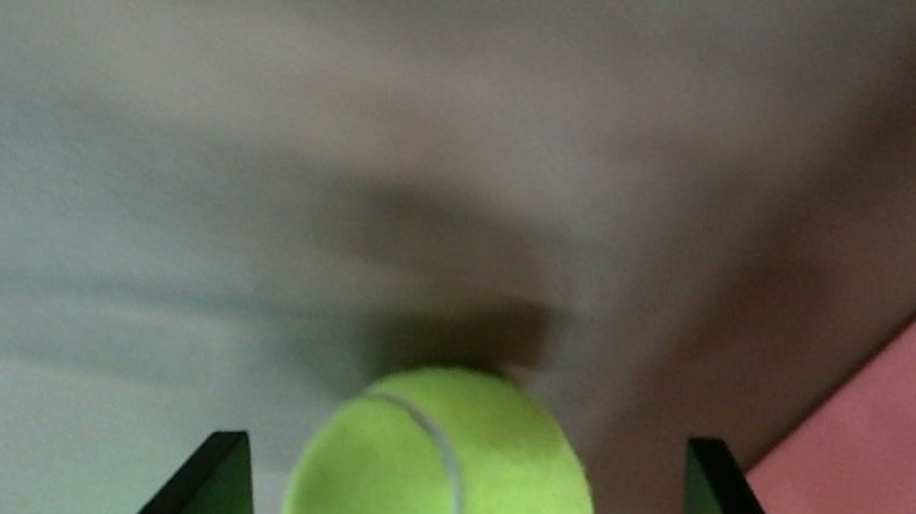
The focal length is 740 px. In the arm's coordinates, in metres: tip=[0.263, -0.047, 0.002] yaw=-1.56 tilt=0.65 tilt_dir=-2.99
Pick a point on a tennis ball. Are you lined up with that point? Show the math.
Tennis ball: at (436, 501)
Where the gripper would land if it went straight down: (471, 419)
Gap right in the image ≈ -0.007 m
Gap up in the image ≈ 0.035 m (as if seen from straight overhead; perspective puts the point's pixel below the landing spot)
Image right, in the arm's axes = (cos(yaw), sin(yaw)) = (cos(-1.56), sin(-1.56)) = (0.011, -1.000)
Image up, in the arm's axes = (-sin(yaw), cos(yaw)) = (1.000, 0.011)
Move = gap right × image right + gap up × image up = -0.007 × (0.011, -1.000) + 0.035 × (1.000, 0.011) = (0.035, 0.007) m
Target = tip + move = (0.263, -0.047) + (0.035, 0.007) = (0.298, -0.040) m
Length of the move = √(0.035² + 0.007²) = 0.036 m
Lined up (within 0.02 m)? 0.036 ≥ 0.02, so no
